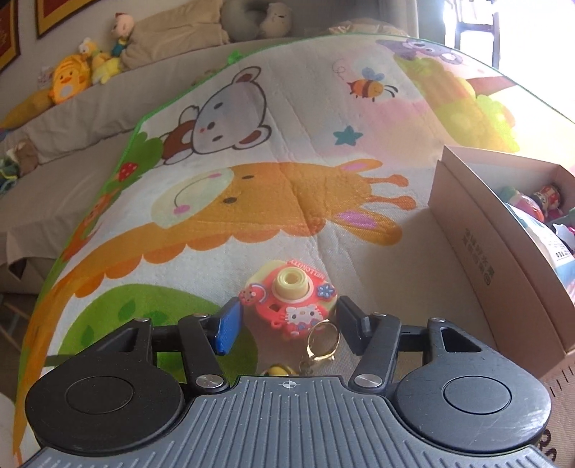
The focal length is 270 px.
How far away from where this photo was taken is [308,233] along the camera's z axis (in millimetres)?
224

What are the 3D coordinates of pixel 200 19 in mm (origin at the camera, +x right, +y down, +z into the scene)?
(-369, -916, 810)

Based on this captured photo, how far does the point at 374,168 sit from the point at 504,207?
8.05 inches

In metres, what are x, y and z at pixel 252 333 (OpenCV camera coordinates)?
(-0.022, 0.059, 0.157)

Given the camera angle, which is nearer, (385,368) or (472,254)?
(385,368)

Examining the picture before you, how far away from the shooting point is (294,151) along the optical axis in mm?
400

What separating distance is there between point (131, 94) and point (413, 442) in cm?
126.9

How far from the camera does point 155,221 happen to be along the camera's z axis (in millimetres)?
258

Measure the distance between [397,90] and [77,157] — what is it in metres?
1.196

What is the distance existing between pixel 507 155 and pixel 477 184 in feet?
0.361

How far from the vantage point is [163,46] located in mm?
804

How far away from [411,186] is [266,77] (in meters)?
0.362

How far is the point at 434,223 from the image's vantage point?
0.223m

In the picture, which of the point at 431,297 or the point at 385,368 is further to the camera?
the point at 431,297

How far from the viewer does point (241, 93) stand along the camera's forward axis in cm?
48.1

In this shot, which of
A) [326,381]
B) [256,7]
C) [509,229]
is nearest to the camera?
[326,381]

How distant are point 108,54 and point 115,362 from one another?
1470 mm

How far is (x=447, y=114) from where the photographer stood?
34.2 centimetres

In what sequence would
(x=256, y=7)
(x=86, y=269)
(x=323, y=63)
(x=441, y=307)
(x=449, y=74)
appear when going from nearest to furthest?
1. (x=441, y=307)
2. (x=86, y=269)
3. (x=449, y=74)
4. (x=323, y=63)
5. (x=256, y=7)

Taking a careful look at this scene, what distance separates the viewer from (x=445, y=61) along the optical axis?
0.353m

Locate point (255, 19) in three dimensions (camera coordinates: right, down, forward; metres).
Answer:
(-0.136, -0.912, 0.843)

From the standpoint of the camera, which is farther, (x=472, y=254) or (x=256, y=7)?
(x=256, y=7)

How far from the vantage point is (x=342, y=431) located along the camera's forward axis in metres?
0.044
